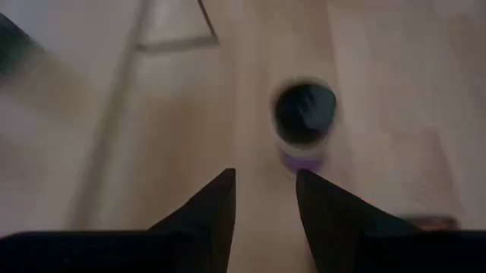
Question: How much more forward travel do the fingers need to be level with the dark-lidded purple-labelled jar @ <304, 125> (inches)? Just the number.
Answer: 2.8

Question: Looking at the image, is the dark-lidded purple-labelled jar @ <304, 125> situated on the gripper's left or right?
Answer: right

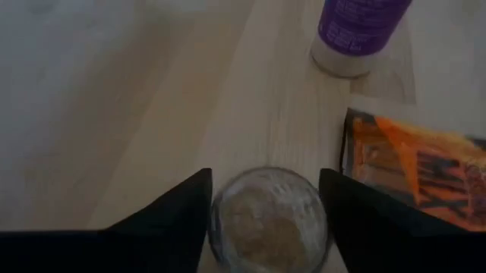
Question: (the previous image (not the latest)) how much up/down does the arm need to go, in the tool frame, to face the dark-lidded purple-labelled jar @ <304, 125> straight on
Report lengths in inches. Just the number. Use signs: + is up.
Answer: 0.2

